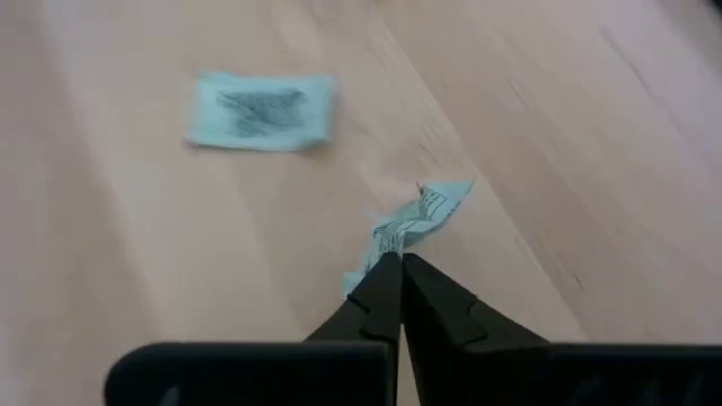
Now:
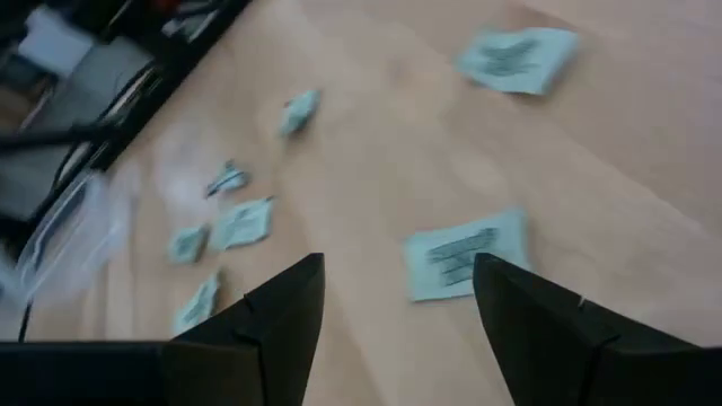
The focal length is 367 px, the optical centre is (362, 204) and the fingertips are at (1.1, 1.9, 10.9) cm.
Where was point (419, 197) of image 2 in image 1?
[226, 37]
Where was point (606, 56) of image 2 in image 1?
out of view
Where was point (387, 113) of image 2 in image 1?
out of view
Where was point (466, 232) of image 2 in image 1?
[269, 87]
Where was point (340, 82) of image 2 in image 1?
out of view
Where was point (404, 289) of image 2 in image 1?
[182, 128]
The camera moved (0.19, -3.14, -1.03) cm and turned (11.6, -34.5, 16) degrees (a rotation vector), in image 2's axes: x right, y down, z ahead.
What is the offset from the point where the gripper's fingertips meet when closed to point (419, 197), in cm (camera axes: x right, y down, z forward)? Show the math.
Same point in image 1: (226, 37)
Lens distortion: small
With the camera's turn undone = (226, 37) rotated by (-11.6, 34.5, -16) degrees = (427, 137)
Disparity in y = 137 − 197 = -60 px
Pixels from centre = 137 − 204 = -67 px
Depth = (focal length × move down − pixels from centre × move ahead) ÷ disparity = (367 × (-3.14) − (-67) × (-1.03)) ÷ (-60) = (-1152.38 − 69.01) ÷ (-60) = -1221.39 ÷ (-60) = 20.4 cm
Right of the camera = (x − centre x) × depth ÷ focal length = (419 − 362) × 20.4 ÷ 367 = 3.2 cm
Down from the camera = (y − centre y) × depth ÷ focal length = (197 − 204) × 20.4 ÷ 367 = -0.4 cm
From the fingertips = (right, down, depth) − fingertips = (3.2, -0.4, 20.4) − (1.1, 1.9, 10.9) = (2.1, -2.3, 9.5) cm
Between the fingers? no
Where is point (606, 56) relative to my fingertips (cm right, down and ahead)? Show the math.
Same point in image 1: out of view, so can't triangulate
Depth by eye ≈ 16.4 cm
Right of the camera = (x − centre x) × depth ÷ focal length = (606 − 362) × 16.4 ÷ 367 = 10.9 cm
Down from the camera = (y − centre y) × depth ÷ focal length = (56 − 204) × 16.4 ÷ 367 = -6.6 cm
From the fingertips = (right, down, depth) − fingertips = (10.9, -6.6, 16.4) − (1.1, 1.9, 10.9) = (9.8, -8.5, 5.5) cm
Between the fingers? no
